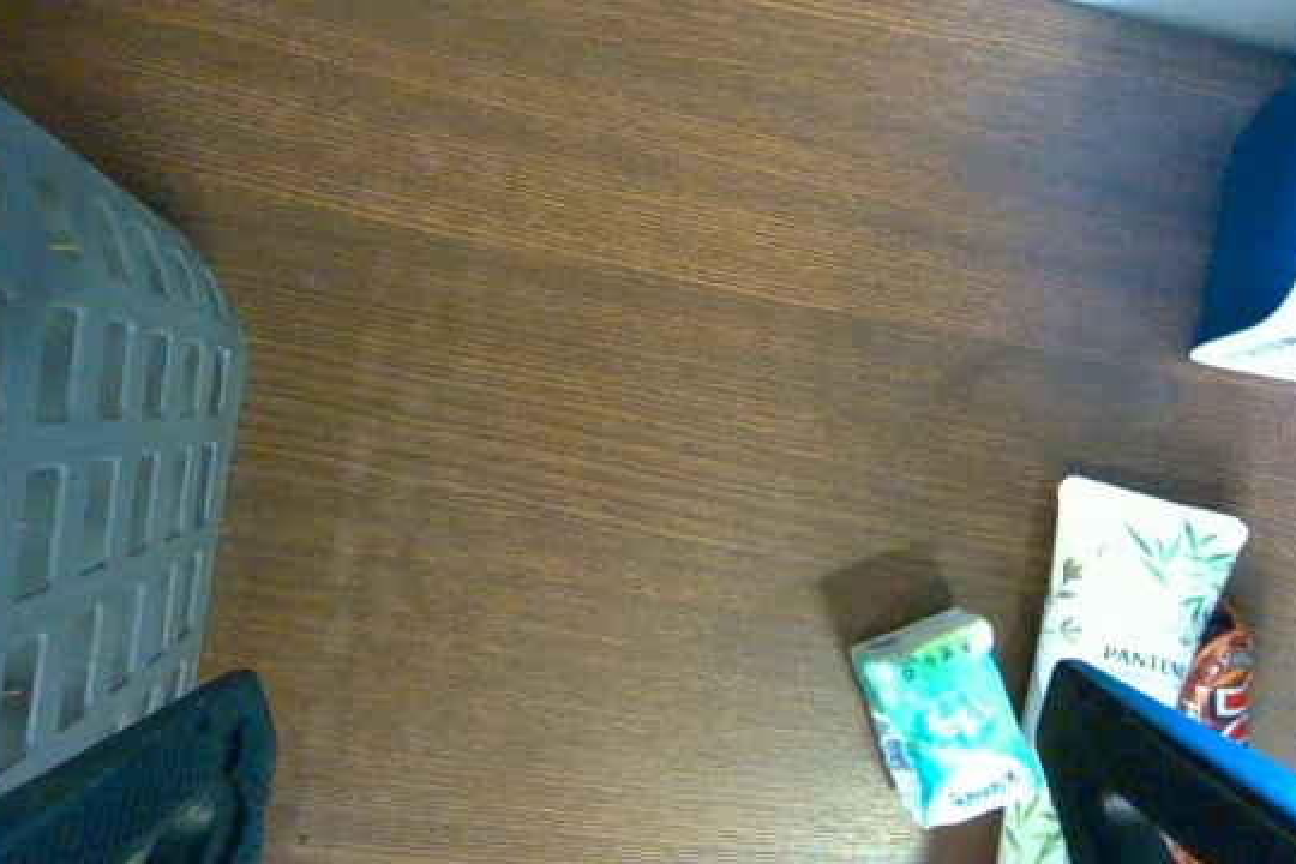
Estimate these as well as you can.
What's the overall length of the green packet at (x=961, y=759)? I'd say 0.075 metres.
